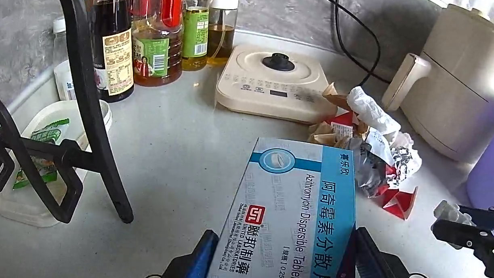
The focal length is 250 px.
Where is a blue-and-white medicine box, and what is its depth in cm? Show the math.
Location: (284, 234)
Opposite edges: (227, 214), (350, 241)
Apparent size = √((350 - 227)² + (241 - 214)²) = 126 px
Real size ≈ 5.9 cm
Depth = focal length × real size / apparent size = 250 × 5.9 / 126 = 11.7 cm
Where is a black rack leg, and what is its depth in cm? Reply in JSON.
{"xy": [95, 113], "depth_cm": 10.6}
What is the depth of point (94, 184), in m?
0.193
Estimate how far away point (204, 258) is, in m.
0.095
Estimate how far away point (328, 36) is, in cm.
45.4
